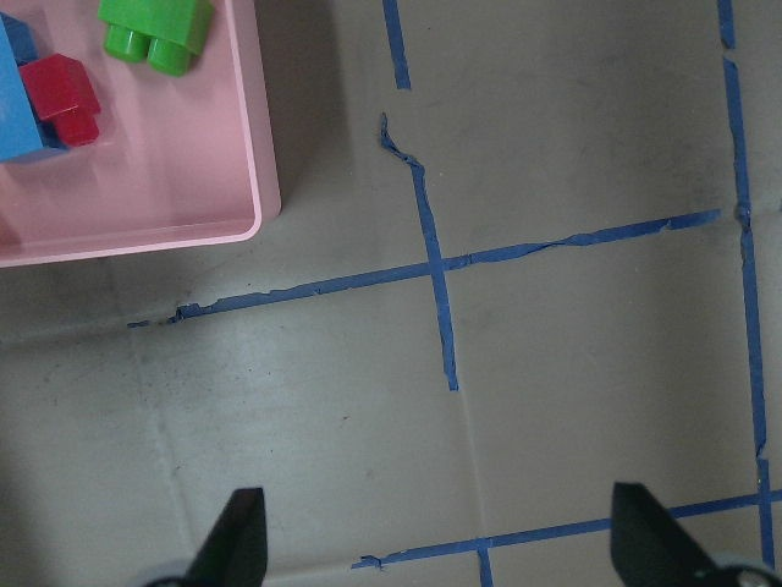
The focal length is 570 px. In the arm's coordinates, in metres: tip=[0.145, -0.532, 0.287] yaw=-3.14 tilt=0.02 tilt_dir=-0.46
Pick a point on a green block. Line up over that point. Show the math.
Green block: pixel (159, 31)
Where the gripper would land: (417, 329)
Offset right in the image ≈ -0.172 m
Offset up in the image ≈ 0.216 m
Image right, in the arm's axes = (cos(yaw), sin(yaw)) = (cos(-3.14), sin(-3.14)) = (-1.000, -0.002)
Image up, in the arm's axes = (-sin(yaw), cos(yaw)) = (0.002, -1.000)
Move = offset right · image right + offset up · image up = -0.172 · (-1.000, -0.002) + 0.216 · (0.002, -1.000) = (0.172, -0.216) m
Goal = tip + move = (0.145, -0.532) + (0.172, -0.216) = (0.317, -0.748) m
Distance to move = √(0.172² + (-0.216)²) = 0.276 m
Lined up to begin with (within 0.02 m)? 0.276 ≥ 0.02, so no
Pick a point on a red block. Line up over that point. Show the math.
Red block: pixel (61, 92)
Where the gripper would land: (417, 329)
Offset right in the image ≈ -0.243 m
Offset up in the image ≈ 0.178 m
Image right, in the arm's axes = (cos(yaw), sin(yaw)) = (cos(-3.14), sin(-3.14)) = (-1.000, -0.002)
Image up, in the arm's axes = (-sin(yaw), cos(yaw)) = (0.002, -1.000)
Move = offset right · image right + offset up · image up = -0.243 · (-1.000, -0.002) + 0.178 · (0.002, -1.000) = (0.243, -0.178) m
Goal = tip + move = (0.145, -0.532) + (0.243, -0.178) = (0.388, -0.710) m
Distance to move = √(0.243² + (-0.178)²) = 0.301 m
Lined up to begin with (within 0.02 m)? 0.301 ≥ 0.02, so no
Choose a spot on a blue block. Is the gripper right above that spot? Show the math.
Blue block: pixel (28, 141)
Where the gripper would land: (417, 329)
Offset right in the image ≈ -0.269 m
Offset up in the image ≈ 0.146 m
Image right, in the arm's axes = (cos(yaw), sin(yaw)) = (cos(-3.14), sin(-3.14)) = (-1.000, -0.002)
Image up, in the arm's axes = (-sin(yaw), cos(yaw)) = (0.002, -1.000)
Move = offset right · image right + offset up · image up = -0.269 · (-1.000, -0.002) + 0.146 · (0.002, -1.000) = (0.269, -0.145) m
Goal = tip + move = (0.145, -0.532) + (0.269, -0.145) = (0.414, -0.677) m
Distance to move = √(0.269² + (-0.145)²) = 0.306 m
Lined up (within 0.02 m)? 0.306 ≥ 0.02, so no
